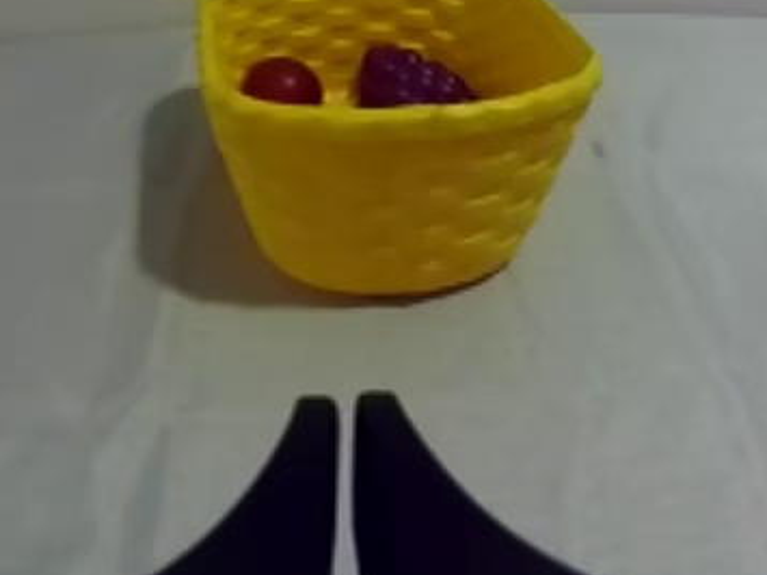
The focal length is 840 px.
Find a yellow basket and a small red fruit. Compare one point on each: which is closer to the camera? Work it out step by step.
Yellow basket: at (394, 193), depth ~ 35.1 cm
Small red fruit: at (292, 81), depth ~ 50.6 cm
Depths: 35.1 < 50.6
Answer: yellow basket
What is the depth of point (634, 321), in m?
0.374
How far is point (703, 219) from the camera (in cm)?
43.2
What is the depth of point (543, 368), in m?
0.356
